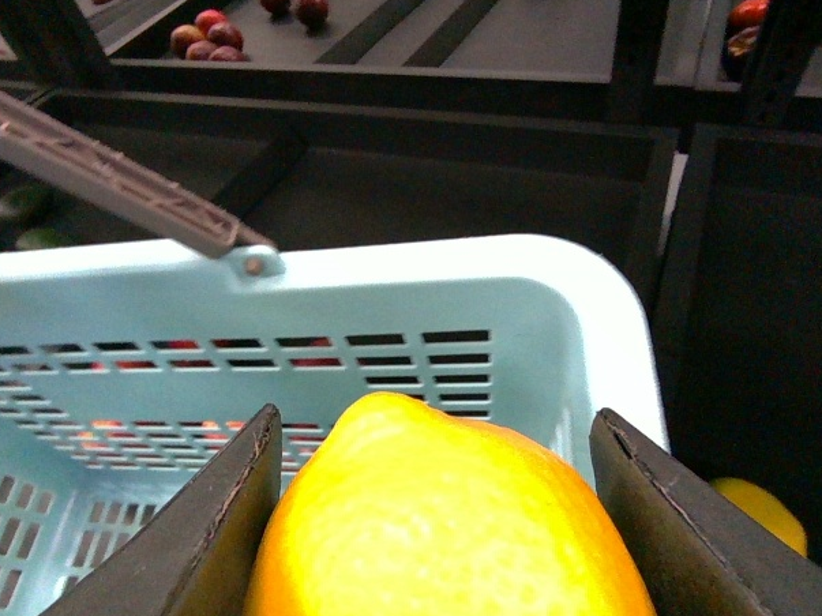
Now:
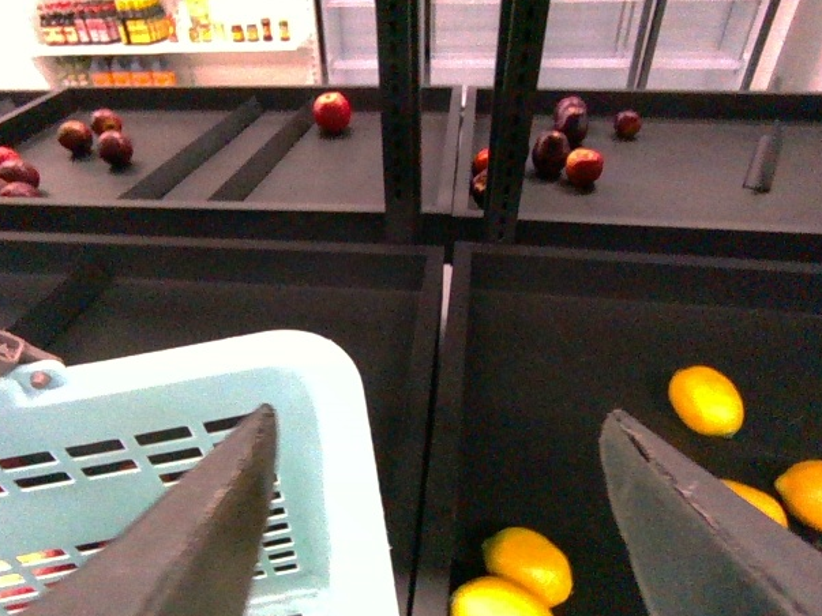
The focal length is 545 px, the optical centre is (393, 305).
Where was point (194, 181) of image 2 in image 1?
[389, 44]
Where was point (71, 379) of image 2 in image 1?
[287, 268]
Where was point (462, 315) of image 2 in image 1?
[696, 219]
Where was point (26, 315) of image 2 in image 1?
[230, 182]
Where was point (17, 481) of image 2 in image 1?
[229, 361]
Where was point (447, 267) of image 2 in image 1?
[680, 156]
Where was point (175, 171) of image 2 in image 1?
[370, 32]
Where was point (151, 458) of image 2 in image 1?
[361, 360]
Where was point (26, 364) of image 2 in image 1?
[240, 247]
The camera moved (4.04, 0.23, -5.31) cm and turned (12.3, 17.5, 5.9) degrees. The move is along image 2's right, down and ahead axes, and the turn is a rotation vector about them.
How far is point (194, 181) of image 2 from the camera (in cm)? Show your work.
Same point in image 1: (389, 44)
Lens distortion: small
With the camera's turn undone = (389, 44) rotated by (-12.3, -17.5, -5.9) degrees = (202, 177)
Disparity in x = 202 − 194 = 8 px, too small to triangulate
Depth by eye ≈ 121.0 cm
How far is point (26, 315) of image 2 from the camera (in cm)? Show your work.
Same point in image 1: (230, 182)
Lens distortion: small
With the camera's turn undone = (230, 182) rotated by (-12.3, -17.5, -5.9) degrees = (22, 321)
Disparity in y = 321 − 315 = 6 px, too small to triangulate
Depth by eye ≈ 77.2 cm
